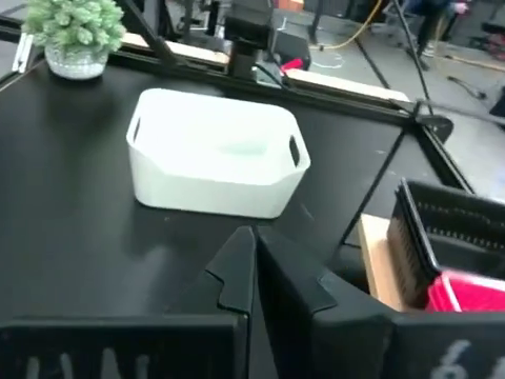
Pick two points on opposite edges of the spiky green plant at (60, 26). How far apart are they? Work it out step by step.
Physical size: about 16.2 cm
Edge pixels: (23, 26), (123, 26)
Size in pixels = 123 - 23 = 100 px
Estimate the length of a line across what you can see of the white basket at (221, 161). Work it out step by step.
Physical size: about 19.7 cm
Edge pixels: (128, 144), (308, 166)
Size in pixels = sqrt((308 - 128)^2 + (166 - 144)^2) = 181 px
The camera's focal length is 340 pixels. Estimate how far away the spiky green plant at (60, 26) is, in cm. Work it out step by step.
Distance from the camera = focal length * physical size / size in pixels = 340 * 16.2 / 100 = 55.1 cm
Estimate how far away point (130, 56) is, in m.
0.709
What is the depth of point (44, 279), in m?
0.313
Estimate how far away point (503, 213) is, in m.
0.330
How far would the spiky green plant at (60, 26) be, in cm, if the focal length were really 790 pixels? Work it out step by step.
Distance from the camera = focal length * physical size / size in pixels = 790 * 16.2 / 100 = 128.0 cm
